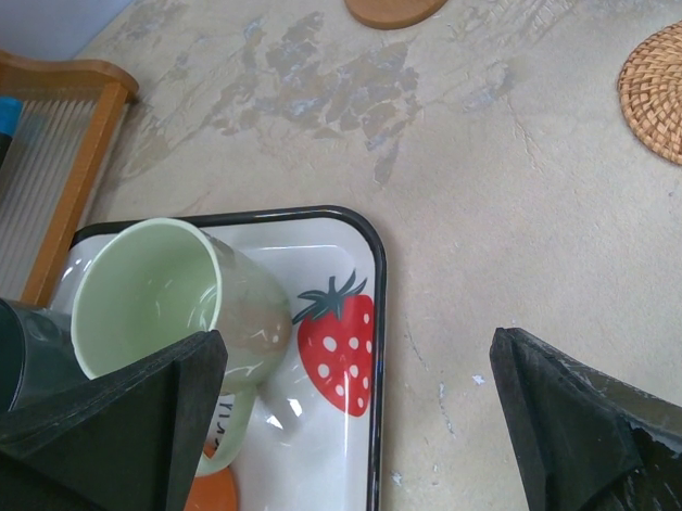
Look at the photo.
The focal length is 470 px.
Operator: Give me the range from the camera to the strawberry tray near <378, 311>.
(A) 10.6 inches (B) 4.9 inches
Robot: A
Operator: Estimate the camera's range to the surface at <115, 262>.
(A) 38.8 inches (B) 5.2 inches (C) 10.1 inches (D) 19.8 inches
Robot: C
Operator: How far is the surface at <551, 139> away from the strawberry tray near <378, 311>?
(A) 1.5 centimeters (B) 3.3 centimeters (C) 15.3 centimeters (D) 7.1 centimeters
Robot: C
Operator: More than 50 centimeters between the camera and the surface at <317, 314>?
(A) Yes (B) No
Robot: B
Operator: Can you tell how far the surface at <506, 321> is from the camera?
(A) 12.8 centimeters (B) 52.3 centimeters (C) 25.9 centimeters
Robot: C
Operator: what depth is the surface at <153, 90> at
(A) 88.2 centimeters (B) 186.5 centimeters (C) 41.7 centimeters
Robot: C
